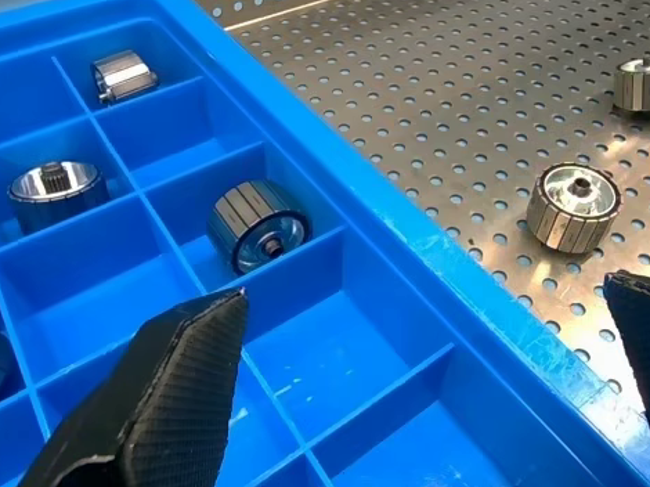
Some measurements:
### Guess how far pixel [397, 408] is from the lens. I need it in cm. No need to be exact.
16 cm

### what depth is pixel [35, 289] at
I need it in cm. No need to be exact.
21 cm

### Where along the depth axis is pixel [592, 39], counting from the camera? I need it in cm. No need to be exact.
35 cm

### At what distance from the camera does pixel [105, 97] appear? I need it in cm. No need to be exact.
27 cm

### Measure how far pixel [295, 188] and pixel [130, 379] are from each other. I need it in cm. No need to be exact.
15 cm

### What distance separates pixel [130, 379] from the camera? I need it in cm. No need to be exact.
7 cm

